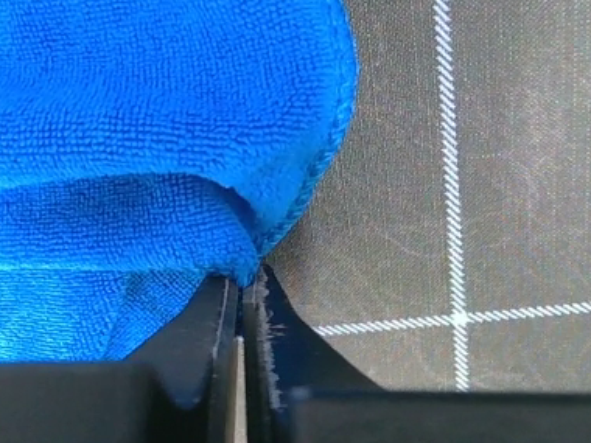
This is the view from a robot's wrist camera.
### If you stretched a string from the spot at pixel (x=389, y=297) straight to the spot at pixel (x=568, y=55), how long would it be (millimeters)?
My estimate is 67 millimeters.

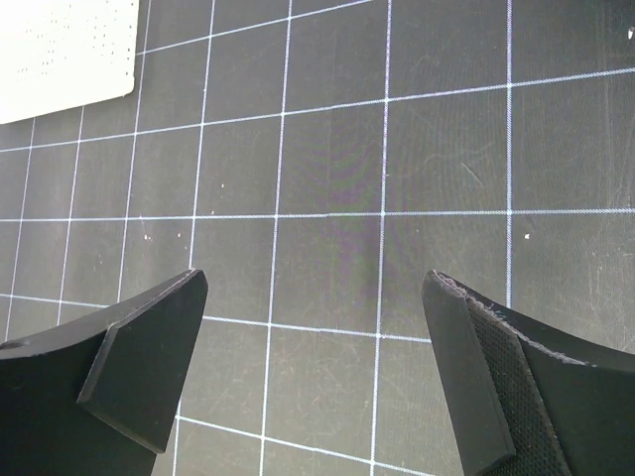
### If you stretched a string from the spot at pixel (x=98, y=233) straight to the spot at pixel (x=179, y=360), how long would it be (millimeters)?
My estimate is 436 millimeters.

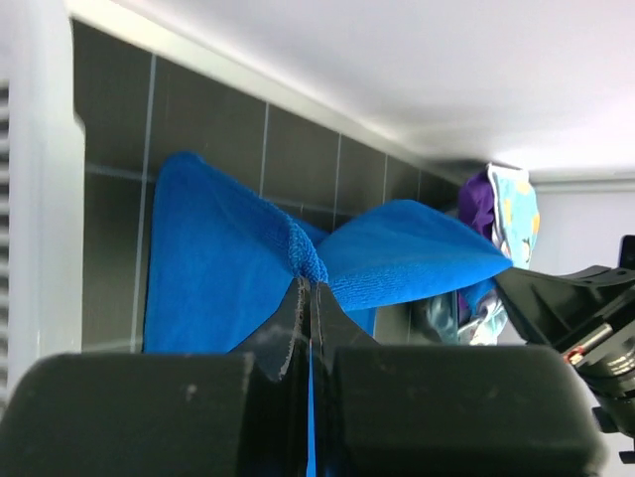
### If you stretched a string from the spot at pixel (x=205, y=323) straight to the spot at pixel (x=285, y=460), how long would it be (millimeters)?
My estimate is 230 millimeters.

